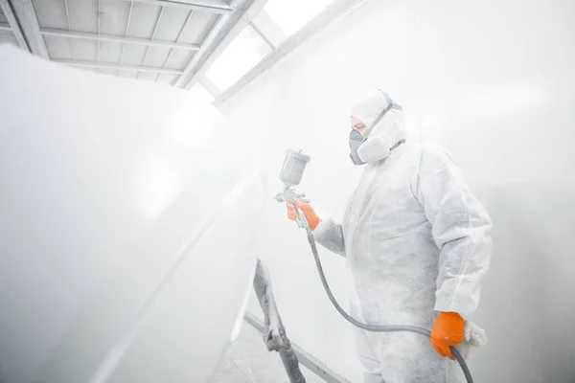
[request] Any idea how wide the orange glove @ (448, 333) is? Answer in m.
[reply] 0.10 m.
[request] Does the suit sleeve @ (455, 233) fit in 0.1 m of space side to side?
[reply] No.
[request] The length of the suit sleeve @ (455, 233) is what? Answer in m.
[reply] 0.59 m.
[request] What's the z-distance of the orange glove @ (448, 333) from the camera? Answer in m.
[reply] 1.21 m.
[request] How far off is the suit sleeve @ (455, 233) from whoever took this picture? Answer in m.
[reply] 1.26 m.
